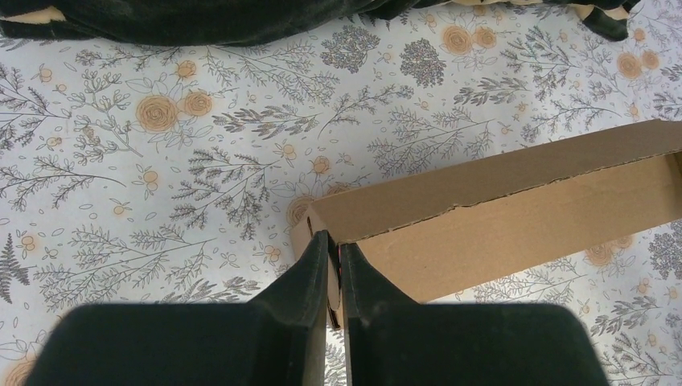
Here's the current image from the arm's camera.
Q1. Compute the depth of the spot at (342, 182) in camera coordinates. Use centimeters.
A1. 37.5 centimeters.

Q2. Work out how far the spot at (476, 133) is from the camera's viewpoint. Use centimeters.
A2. 41.6 centimeters.

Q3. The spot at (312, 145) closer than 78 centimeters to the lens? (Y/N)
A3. Y.

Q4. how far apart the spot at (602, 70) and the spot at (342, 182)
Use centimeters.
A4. 40.2 centimeters.

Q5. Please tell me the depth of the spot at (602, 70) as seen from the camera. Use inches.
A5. 18.5 inches.

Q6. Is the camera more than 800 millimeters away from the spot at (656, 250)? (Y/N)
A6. N.

